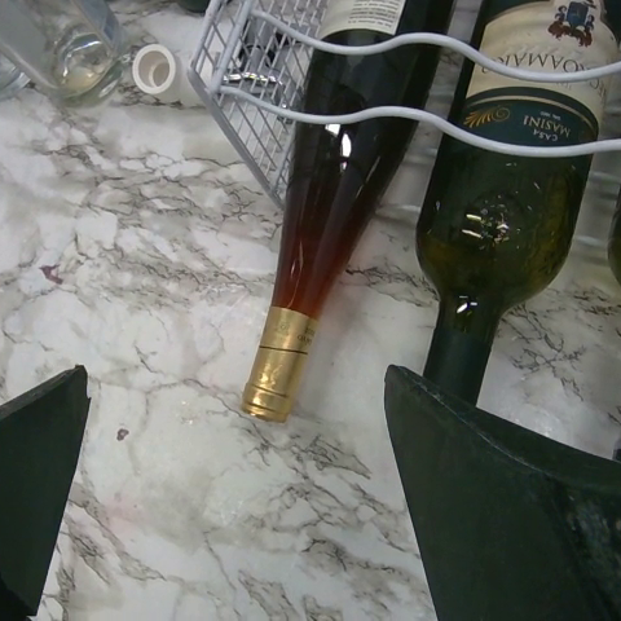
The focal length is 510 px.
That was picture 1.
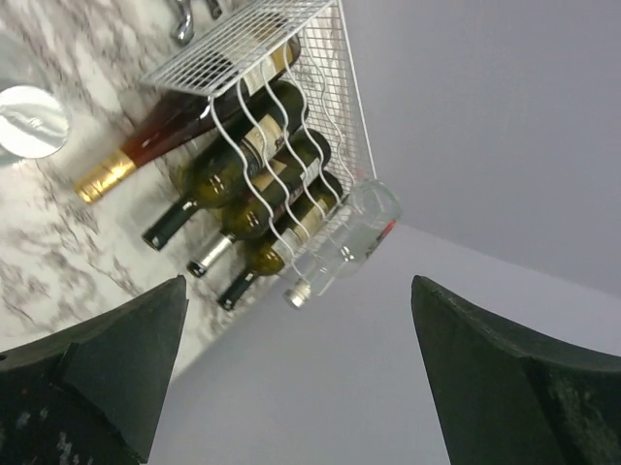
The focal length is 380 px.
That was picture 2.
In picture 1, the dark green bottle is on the right.
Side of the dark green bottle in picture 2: left.
